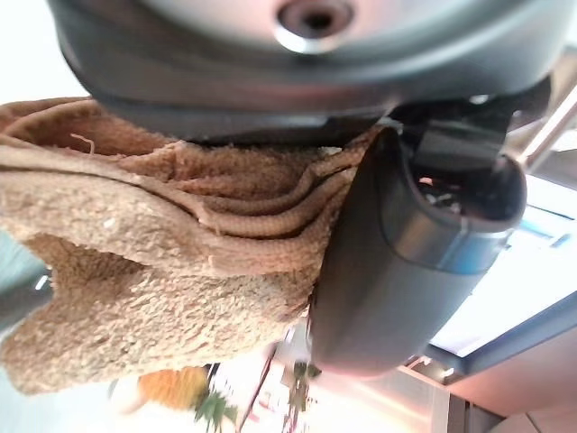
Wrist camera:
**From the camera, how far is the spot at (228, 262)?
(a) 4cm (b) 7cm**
b

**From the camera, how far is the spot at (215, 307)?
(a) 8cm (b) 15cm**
a

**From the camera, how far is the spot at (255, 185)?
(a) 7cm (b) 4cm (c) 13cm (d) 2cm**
a

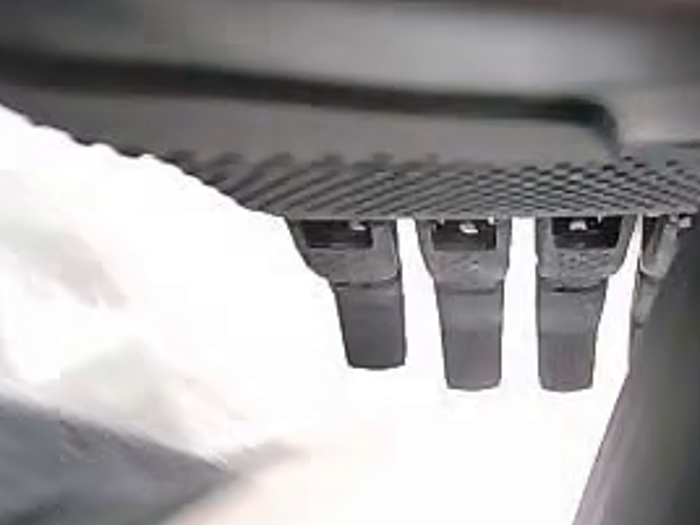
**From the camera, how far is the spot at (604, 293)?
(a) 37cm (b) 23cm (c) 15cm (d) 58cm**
c

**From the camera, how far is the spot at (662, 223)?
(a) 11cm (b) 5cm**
a

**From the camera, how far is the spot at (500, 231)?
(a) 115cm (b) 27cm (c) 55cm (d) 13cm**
d

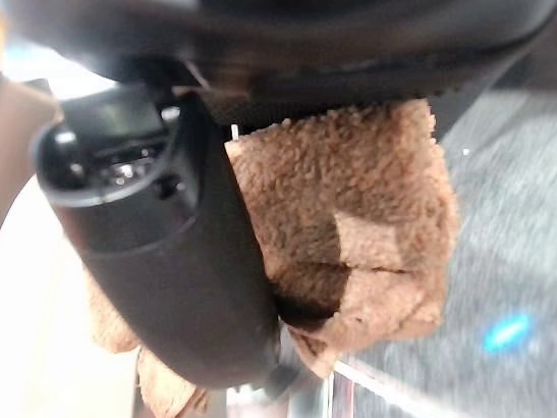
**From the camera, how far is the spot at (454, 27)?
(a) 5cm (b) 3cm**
a

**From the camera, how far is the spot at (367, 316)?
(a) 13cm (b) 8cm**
b

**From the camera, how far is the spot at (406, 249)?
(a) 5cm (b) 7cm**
b

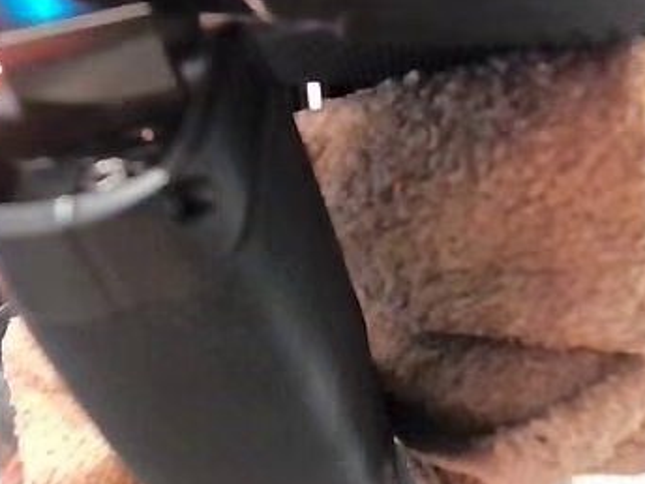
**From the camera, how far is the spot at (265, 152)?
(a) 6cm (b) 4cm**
a

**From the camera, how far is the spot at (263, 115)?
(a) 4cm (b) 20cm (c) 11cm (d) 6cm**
d

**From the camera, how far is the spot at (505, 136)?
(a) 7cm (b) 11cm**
a

